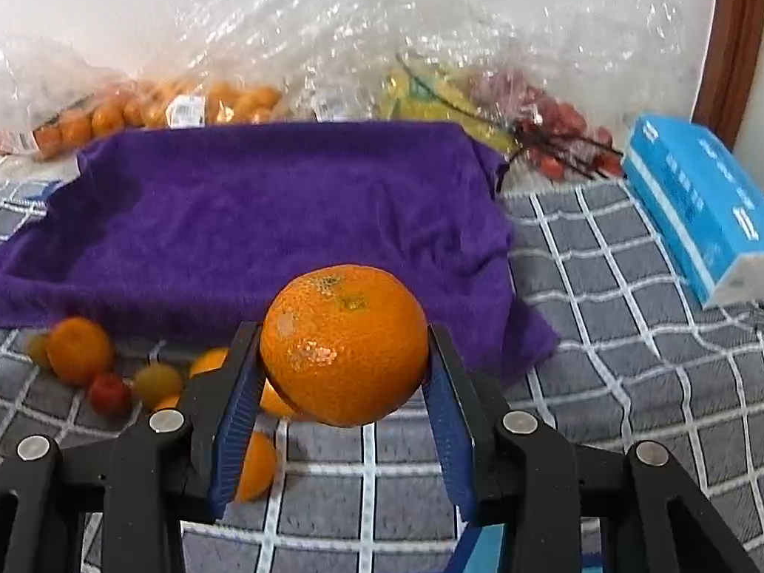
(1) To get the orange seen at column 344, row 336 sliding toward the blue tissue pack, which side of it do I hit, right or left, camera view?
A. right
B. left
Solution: B
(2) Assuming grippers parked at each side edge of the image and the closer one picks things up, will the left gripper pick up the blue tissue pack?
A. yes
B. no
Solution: B
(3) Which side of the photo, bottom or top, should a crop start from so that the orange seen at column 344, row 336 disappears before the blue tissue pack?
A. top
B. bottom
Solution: B
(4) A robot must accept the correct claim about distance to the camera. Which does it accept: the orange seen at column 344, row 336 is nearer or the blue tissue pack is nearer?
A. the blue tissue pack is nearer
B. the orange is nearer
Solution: B
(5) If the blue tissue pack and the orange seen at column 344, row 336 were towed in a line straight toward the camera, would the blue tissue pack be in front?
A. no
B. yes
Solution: A
